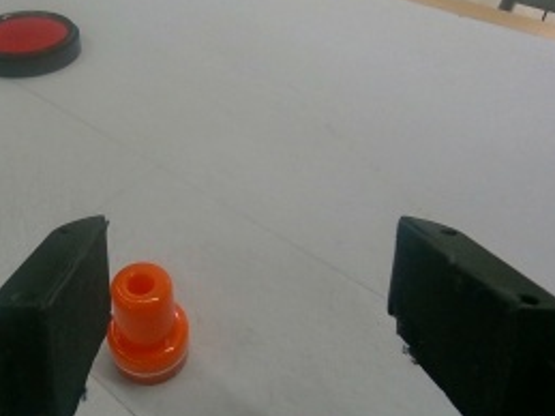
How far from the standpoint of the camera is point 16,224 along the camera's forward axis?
184 mm

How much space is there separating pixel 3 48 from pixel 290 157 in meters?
0.189

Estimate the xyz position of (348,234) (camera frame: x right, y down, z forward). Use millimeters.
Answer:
(29, 12, 207)

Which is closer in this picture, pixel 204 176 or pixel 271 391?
pixel 271 391

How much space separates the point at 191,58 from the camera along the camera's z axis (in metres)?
0.304

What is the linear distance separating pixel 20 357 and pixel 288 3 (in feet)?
1.236

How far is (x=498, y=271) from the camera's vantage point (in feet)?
0.265

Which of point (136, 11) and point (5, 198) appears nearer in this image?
point (5, 198)

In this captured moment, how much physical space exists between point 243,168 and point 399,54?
0.172 metres

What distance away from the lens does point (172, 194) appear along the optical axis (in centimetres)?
21.0

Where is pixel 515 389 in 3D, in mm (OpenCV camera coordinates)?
(35, 27, 73)

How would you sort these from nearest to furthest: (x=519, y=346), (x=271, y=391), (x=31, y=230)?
1. (x=519, y=346)
2. (x=271, y=391)
3. (x=31, y=230)

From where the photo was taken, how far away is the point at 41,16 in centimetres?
29.9

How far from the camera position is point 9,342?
6.2cm

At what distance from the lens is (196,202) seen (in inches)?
8.18

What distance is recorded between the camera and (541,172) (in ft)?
0.848

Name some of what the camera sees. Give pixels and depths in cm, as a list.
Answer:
- black case (24, 39): 27.5 cm
- small orange stamp (146, 322): 12.7 cm

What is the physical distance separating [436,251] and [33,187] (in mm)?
181
